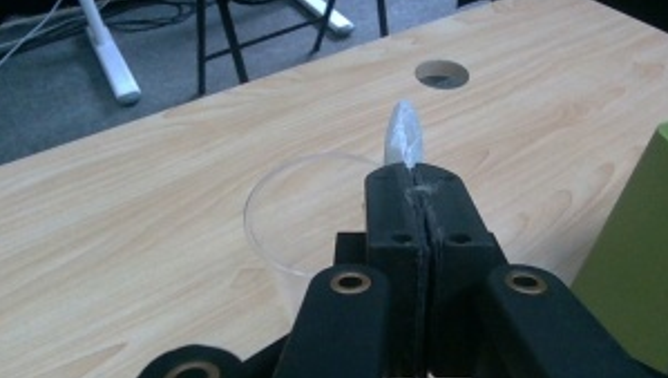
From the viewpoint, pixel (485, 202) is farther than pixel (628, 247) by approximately 4.8 inches.
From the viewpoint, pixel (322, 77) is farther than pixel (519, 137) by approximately 2.9 inches.
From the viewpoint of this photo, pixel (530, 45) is 18.6 inches away.
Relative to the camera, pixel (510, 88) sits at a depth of 16.6 inches.
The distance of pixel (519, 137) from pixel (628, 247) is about 7.2 inches.
